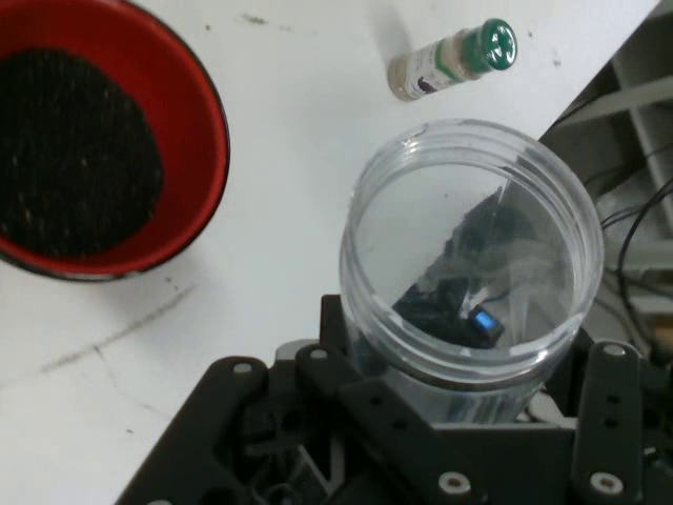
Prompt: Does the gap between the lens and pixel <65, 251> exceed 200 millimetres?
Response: Yep.

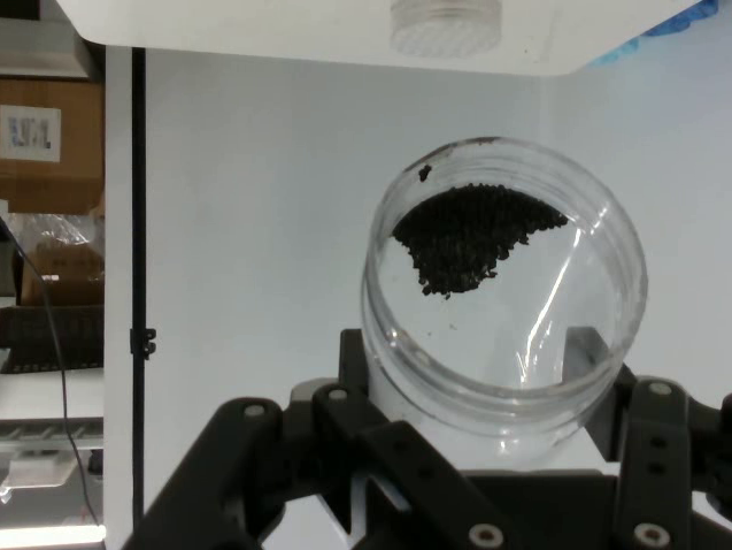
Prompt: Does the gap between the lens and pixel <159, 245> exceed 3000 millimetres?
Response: Nope.

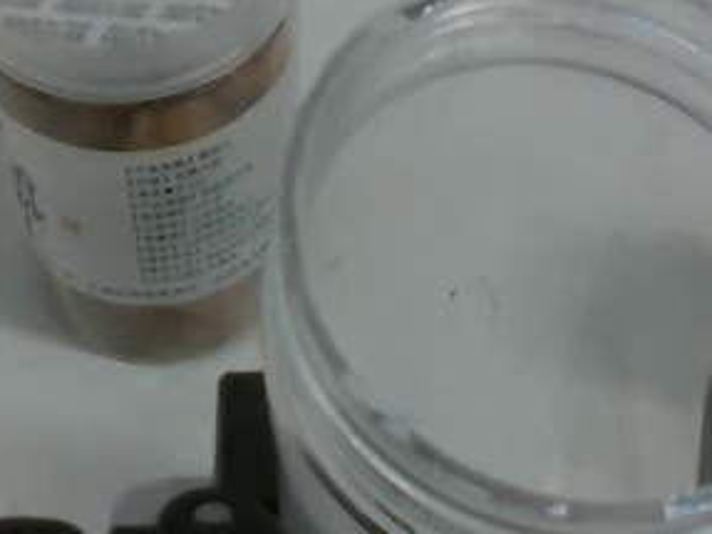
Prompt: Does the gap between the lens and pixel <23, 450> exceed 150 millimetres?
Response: Yep.

